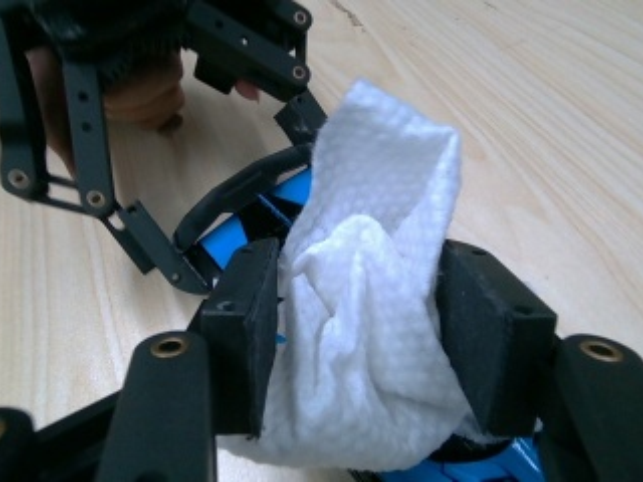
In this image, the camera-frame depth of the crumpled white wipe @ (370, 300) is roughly 3.6 in.
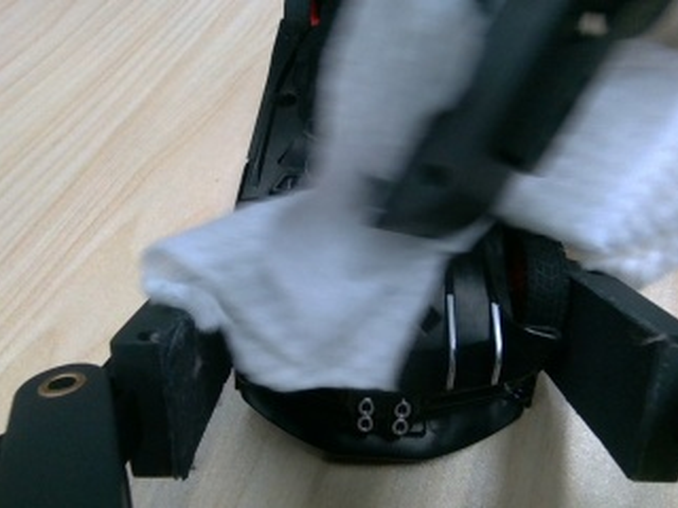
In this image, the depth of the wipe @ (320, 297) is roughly 2.9 in.
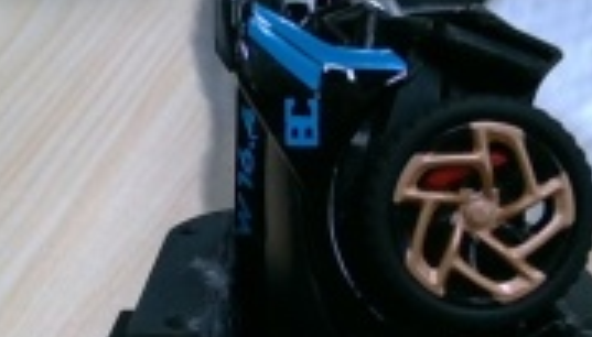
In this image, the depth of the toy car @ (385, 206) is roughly 2.7 in.
